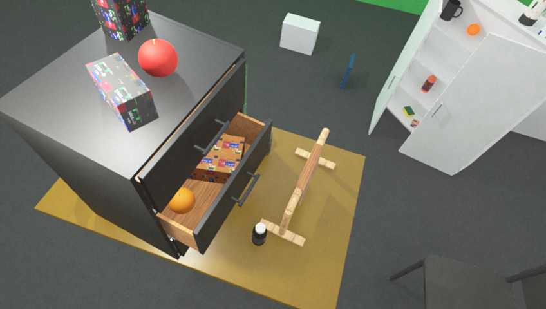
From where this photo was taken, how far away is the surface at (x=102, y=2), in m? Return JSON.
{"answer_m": 0.65}

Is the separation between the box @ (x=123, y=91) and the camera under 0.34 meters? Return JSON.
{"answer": false}

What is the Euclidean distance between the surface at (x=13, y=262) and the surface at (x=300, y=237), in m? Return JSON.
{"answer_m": 1.75}

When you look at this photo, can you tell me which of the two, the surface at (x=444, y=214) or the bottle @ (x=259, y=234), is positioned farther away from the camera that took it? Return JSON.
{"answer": "surface at (x=444, y=214)"}

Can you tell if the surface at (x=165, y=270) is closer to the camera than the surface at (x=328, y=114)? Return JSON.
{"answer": true}

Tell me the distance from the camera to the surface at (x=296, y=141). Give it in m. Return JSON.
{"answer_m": 1.26}

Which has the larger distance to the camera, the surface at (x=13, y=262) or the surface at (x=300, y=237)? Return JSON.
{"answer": "surface at (x=13, y=262)"}

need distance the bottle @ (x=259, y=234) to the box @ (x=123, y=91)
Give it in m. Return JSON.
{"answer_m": 0.58}

